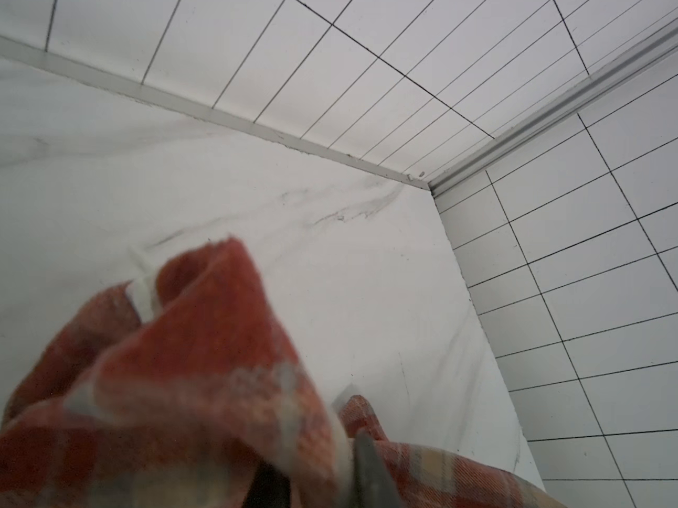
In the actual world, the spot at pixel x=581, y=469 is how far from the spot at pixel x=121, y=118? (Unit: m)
0.783 metres
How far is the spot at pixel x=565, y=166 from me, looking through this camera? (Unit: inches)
25.2 inches
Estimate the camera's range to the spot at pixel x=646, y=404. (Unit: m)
0.560 metres
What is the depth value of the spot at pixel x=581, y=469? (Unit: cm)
60.2 centimetres
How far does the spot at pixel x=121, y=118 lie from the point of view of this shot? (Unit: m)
0.295 metres
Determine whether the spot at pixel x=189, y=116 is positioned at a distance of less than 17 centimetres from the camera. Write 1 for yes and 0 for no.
0
